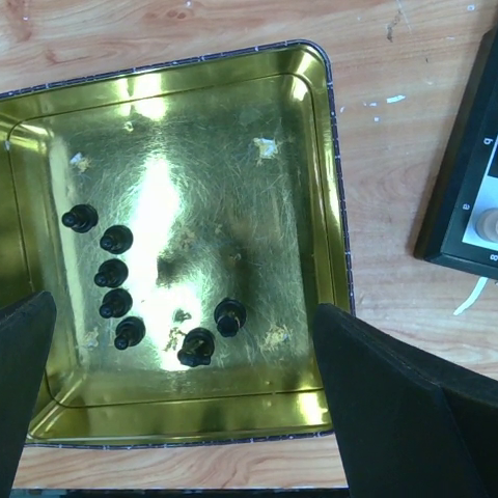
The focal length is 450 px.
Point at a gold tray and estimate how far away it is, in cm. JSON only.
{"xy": [189, 144], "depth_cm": 23.9}
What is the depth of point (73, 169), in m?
0.249
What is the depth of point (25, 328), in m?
0.124
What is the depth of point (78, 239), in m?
0.253
